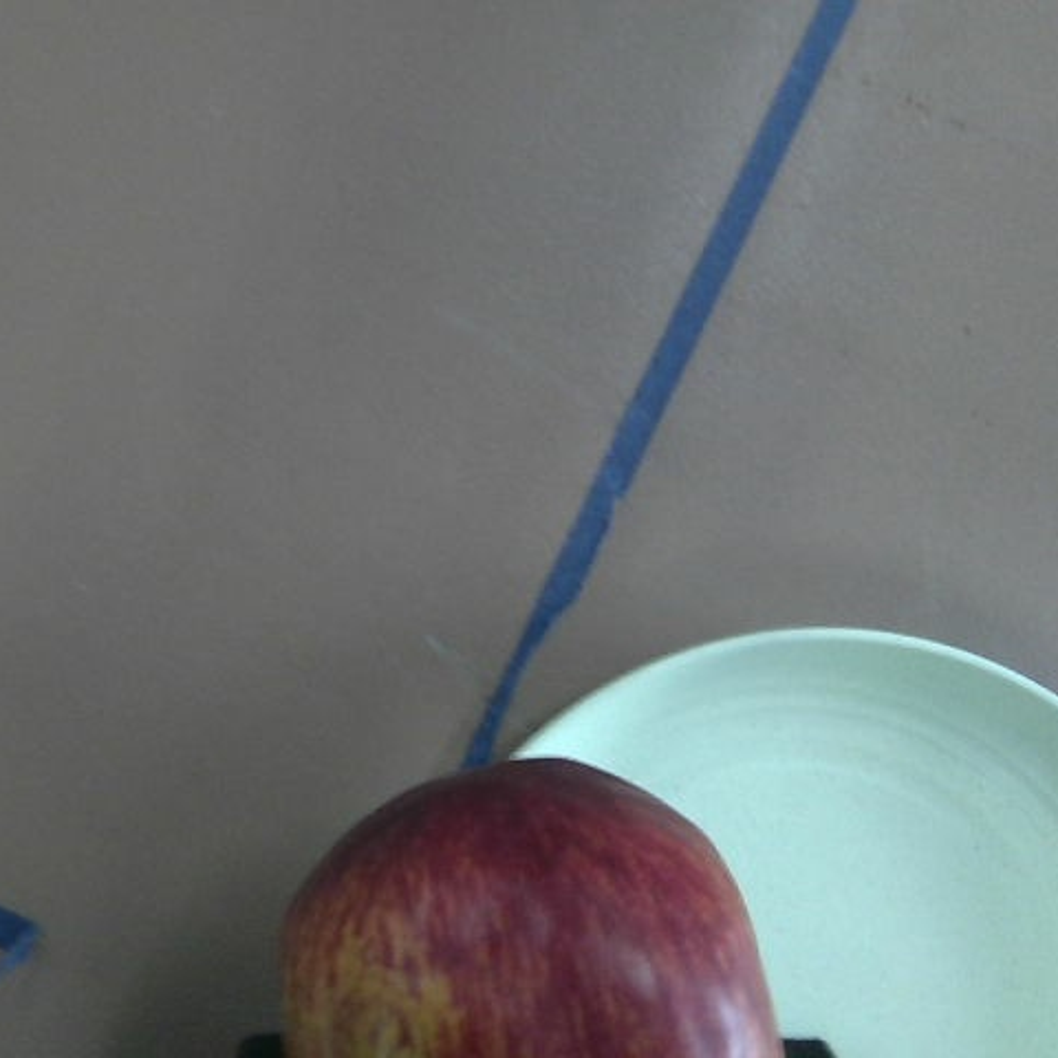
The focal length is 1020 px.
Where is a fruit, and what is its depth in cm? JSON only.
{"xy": [523, 953], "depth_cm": 16.7}
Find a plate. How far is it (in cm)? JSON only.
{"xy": [926, 825], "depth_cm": 28.4}
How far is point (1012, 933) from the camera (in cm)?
28.2
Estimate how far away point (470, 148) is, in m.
0.29
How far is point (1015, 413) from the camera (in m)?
0.30
